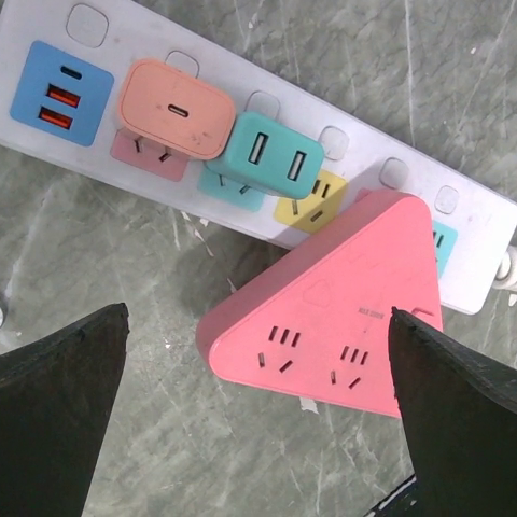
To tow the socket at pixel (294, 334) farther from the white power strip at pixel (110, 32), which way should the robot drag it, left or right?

right

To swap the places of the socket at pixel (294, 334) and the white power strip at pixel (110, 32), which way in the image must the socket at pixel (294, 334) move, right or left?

left

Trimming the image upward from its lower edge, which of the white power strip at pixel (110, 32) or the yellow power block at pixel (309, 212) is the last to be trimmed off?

the white power strip

